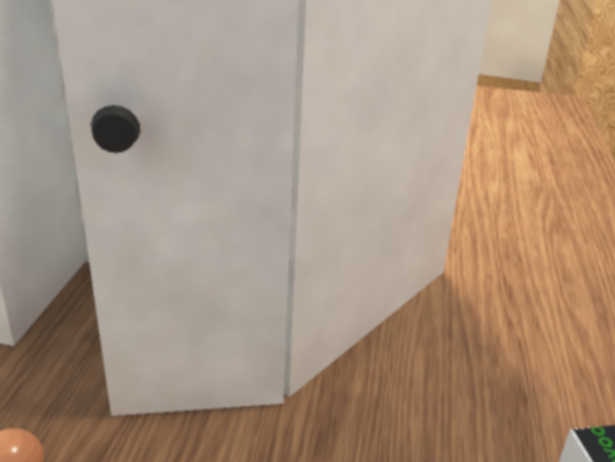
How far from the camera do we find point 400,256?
2.110ft

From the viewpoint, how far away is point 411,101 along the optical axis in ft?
1.801

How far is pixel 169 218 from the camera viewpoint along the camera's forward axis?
18.24 inches

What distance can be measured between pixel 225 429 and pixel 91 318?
18.8cm

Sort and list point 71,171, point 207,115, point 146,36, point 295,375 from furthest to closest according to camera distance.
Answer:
point 71,171 → point 295,375 → point 207,115 → point 146,36

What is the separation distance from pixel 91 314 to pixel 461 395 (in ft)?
1.131

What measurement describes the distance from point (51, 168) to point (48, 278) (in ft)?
0.341

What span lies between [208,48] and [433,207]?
31.9 cm

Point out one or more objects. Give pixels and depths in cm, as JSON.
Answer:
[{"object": "ball", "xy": [8, 461], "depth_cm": 46.9}]

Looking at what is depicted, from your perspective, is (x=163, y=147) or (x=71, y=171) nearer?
(x=163, y=147)

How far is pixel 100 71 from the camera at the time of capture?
0.405 m

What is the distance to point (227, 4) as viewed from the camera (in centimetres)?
39.4

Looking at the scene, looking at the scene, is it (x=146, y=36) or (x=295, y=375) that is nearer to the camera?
(x=146, y=36)

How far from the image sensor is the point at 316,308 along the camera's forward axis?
0.557 metres

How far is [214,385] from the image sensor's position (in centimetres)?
54.8

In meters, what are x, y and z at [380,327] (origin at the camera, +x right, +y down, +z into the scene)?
(0.069, 0.091, 0.658)

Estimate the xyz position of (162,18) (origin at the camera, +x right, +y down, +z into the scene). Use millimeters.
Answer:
(-82, -120, 393)

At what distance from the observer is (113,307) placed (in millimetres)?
496
